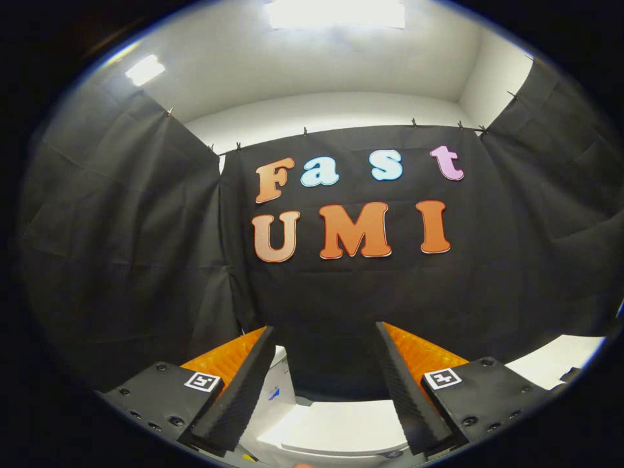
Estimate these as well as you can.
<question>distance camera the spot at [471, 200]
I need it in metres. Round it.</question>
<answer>Approximately 0.95 m.</answer>
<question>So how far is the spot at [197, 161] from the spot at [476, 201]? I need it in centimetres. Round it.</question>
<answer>Approximately 177 cm.</answer>
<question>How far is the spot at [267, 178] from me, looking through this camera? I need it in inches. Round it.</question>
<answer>Approximately 53 in.</answer>
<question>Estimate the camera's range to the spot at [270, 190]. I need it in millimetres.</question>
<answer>Approximately 1317 mm.</answer>
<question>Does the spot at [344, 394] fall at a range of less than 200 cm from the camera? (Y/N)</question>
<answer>Y.</answer>
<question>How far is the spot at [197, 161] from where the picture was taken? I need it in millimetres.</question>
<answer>Approximately 1213 mm.</answer>
